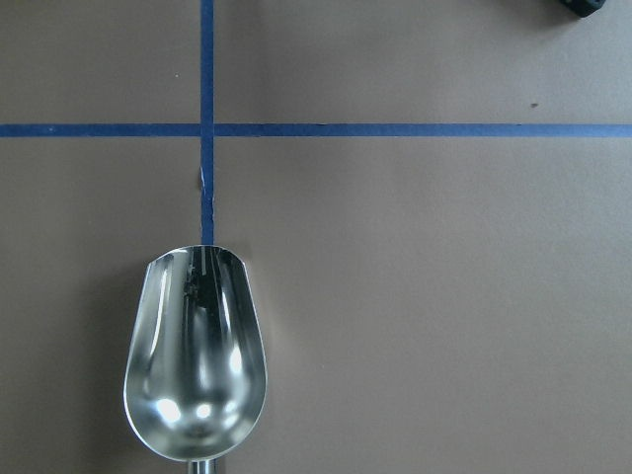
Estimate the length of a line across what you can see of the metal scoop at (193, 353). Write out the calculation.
Actual size ≈ 9.5 cm
Edge pixels: (128, 353), (264, 353)
Size in pixels = 264 - 128 = 136 px
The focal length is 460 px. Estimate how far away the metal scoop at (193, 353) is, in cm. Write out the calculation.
Depth = focal length × actual size / size in pixels = 460 × 9.5 / 136 = 32.1 cm
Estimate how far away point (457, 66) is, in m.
0.362
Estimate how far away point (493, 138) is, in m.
0.363
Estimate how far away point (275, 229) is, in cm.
35.6
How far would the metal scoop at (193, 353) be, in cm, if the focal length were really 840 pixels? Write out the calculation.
Depth = focal length × actual size / size in pixels = 840 × 9.5 / 136 = 58.7 cm
